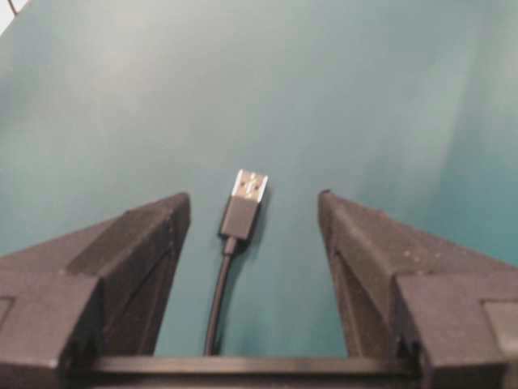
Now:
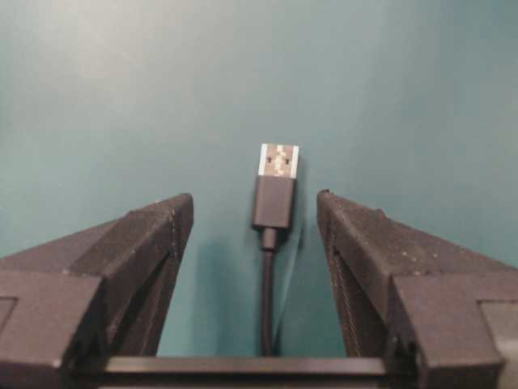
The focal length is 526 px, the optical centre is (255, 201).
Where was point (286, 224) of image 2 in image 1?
[246, 237]
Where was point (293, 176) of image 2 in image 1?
[259, 200]
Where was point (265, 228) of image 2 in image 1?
[229, 237]
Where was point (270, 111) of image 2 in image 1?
[250, 145]
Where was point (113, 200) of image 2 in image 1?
[105, 193]
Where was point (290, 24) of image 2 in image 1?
[279, 79]
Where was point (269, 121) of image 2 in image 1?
[248, 153]
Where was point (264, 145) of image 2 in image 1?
[241, 171]
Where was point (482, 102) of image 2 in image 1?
[421, 171]
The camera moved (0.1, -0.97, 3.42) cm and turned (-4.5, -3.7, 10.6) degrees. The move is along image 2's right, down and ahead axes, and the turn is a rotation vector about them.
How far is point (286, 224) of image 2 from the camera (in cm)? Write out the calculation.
Same point in image 1: (246, 237)
Lens distortion: small
Without the rotation = (246, 237) rotated by (4.5, 3.7, -10.6) degrees = (283, 194)
Parallax in y = 194 − 224 = -30 px
Pixels from centre = 194 − 201 = -7 px
Depth = (focal length × move down − pixels from centre × move ahead) ÷ parallax = (526 × (-0.97) − (-7) × 3.42) ÷ (-30) = (-510.22 − (-23.94)) ÷ (-30) = -486.28 ÷ (-30) = 16.2 cm
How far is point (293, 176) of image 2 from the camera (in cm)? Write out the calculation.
Same point in image 1: (259, 200)
Lens distortion: small
Without the rotation = (259, 200) rotated by (4.5, 3.7, -10.6) degrees = (289, 155)
Parallax in y = 155 − 176 = -21 px
Pixels from centre = 155 − 201 = -46 px
Depth = (focal length × move down − pixels from centre × move ahead) ÷ parallax = (526 × (-0.97) − (-46) × 3.42) ÷ (-21) = (-510.22 − (-157.32)) ÷ (-21) = -352.9 ÷ (-21) = 16.8 cm
